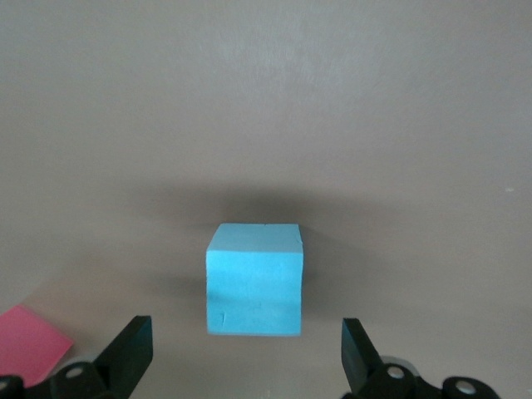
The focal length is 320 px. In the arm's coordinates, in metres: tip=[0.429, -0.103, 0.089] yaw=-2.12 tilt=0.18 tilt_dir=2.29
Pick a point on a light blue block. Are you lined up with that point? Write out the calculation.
Light blue block: at (253, 259)
Where the gripper would land: (255, 284)
Gap right in the picture: about -0.002 m
Gap up in the picture: about 0.016 m
Picture right, in the arm's axes = (cos(yaw), sin(yaw)) = (cos(-2.12), sin(-2.12)) = (-0.522, -0.853)
Picture up, in the arm's axes = (-sin(yaw), cos(yaw)) = (0.853, -0.522)
Move = gap right * picture right + gap up * picture up = -0.002 * (-0.522, -0.853) + 0.016 * (0.853, -0.522) = (0.015, -0.007) m
Goal = tip + move = (0.429, -0.103) + (0.015, -0.007) = (0.444, -0.110) m
Distance to move = sqrt(0.015^2 + (-0.007)^2) = 0.017 m
Lined up (within 0.02 m)? 0.017 < 0.02, so yes
